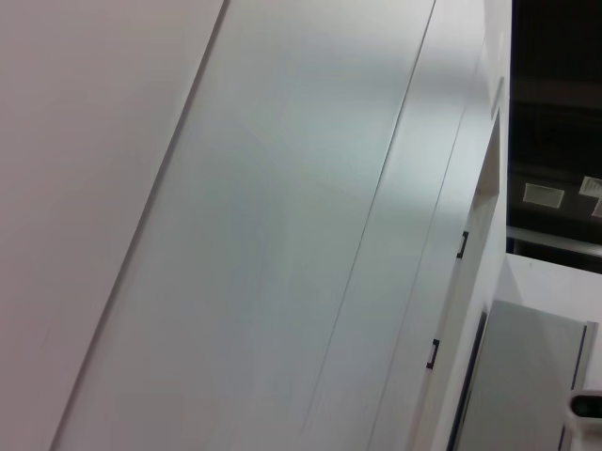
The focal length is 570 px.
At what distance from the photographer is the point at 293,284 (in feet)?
1.748

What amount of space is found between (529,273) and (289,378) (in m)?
2.840

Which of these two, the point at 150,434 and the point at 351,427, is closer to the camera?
the point at 150,434

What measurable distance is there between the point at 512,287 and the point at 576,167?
195.6cm

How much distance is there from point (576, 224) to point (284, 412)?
5.185 meters

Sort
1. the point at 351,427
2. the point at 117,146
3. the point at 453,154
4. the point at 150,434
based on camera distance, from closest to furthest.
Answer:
1. the point at 117,146
2. the point at 150,434
3. the point at 351,427
4. the point at 453,154

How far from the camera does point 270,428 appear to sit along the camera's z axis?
54.5cm

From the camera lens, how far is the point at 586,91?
3868mm

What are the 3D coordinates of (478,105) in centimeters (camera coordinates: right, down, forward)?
(42.5, -28.4, 133.6)

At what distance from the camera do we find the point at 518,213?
206.11 inches

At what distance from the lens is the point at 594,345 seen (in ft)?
9.114

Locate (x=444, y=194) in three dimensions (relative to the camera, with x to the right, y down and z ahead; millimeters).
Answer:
(307, -68, 1179)

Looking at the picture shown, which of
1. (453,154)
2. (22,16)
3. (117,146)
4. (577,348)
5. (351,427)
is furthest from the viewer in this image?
(577,348)

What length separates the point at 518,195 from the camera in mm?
5036

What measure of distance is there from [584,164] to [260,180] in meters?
4.677

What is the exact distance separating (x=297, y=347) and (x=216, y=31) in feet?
1.097

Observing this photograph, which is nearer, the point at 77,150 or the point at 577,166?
the point at 77,150

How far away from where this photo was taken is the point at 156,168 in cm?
31.6

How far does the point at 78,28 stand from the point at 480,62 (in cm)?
113.0

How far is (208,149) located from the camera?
1.176ft

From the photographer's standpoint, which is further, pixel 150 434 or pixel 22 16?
pixel 150 434

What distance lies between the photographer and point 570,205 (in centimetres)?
493.0

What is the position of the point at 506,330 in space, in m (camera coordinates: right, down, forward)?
(1.066, 0.517, 2.909)
